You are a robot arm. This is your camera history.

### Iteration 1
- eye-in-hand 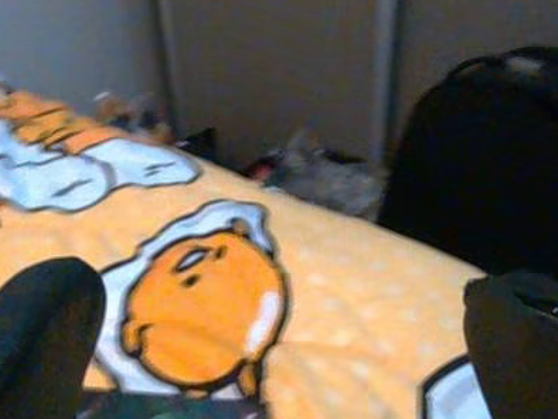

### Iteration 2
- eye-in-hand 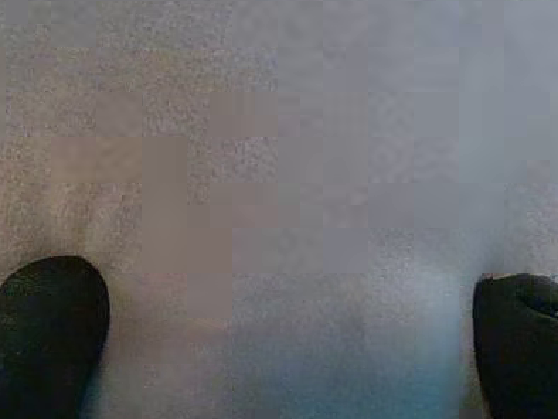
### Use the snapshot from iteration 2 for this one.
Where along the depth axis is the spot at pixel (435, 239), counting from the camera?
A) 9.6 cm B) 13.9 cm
A

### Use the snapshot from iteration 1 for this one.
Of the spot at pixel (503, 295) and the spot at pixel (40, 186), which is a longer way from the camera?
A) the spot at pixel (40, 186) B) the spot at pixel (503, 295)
A

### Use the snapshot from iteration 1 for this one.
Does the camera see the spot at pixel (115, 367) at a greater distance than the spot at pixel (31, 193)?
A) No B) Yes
A

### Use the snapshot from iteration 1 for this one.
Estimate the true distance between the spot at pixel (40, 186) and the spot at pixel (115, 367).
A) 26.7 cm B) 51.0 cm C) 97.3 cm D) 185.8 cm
A

